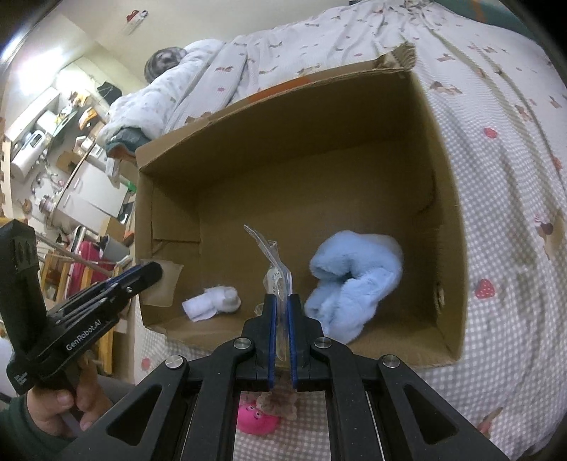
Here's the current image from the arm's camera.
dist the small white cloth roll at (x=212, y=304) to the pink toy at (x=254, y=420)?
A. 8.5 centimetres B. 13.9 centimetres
B
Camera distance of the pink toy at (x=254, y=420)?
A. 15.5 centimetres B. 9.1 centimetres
A
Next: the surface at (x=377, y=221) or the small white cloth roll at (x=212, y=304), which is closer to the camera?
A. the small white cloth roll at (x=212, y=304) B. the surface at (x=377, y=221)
B
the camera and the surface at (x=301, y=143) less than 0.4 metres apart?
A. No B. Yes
B
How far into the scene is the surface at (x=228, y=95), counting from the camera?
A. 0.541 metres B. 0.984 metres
A
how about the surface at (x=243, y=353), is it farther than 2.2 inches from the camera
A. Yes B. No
A
